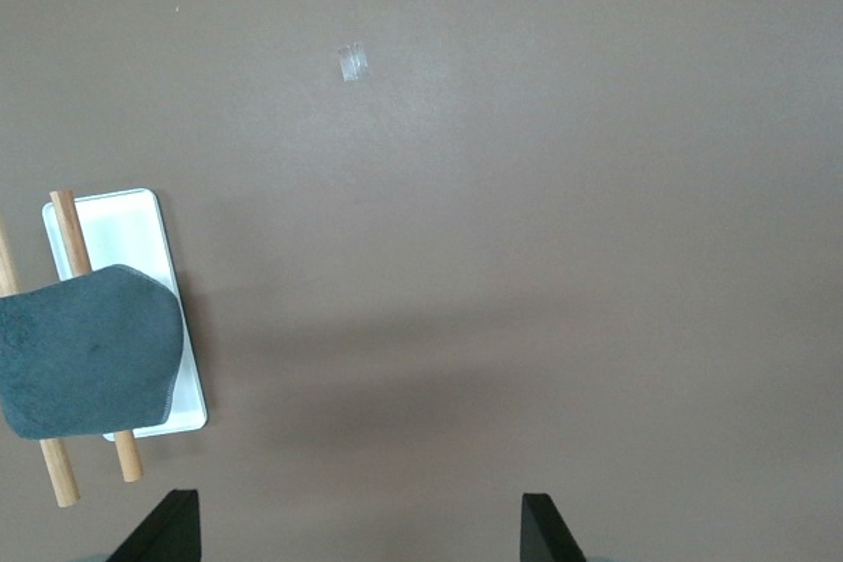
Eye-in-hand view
Turning the image 90 degrees counterclockwise, in which half would the white tray seen at (122,228) land, top or bottom? Bottom.
If I poke the white tray seen at (122,228) on its left side, will it slide toward the centre of the photo? Yes.
To set a cup down right next to the dark grey cloth seen at (89,346), which side of the image should it go on, left or right? Left.
